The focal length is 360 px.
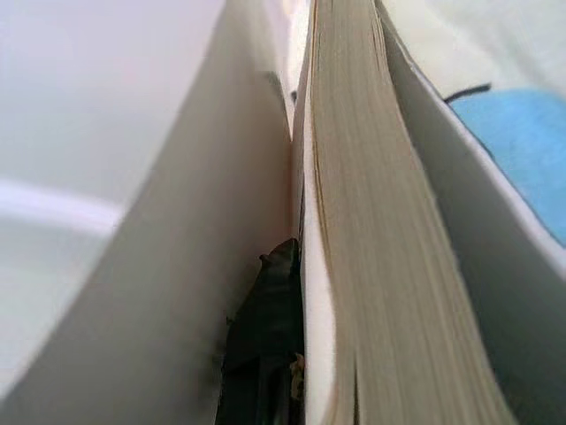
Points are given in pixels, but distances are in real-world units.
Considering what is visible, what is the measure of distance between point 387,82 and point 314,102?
0.065 ft

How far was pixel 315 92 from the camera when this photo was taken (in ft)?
0.258

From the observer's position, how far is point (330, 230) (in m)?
0.066

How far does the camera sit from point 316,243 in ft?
0.216

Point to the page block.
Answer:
[371, 239]

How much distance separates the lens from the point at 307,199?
67 mm

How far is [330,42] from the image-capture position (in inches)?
3.44

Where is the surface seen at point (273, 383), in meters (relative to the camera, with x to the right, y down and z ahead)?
(-0.001, 0.029, 0.058)

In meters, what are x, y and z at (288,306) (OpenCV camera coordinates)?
(0.001, 0.018, 0.065)

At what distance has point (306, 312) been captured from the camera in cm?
7.0

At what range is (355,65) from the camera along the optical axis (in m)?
0.085

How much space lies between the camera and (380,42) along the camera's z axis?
0.293 feet
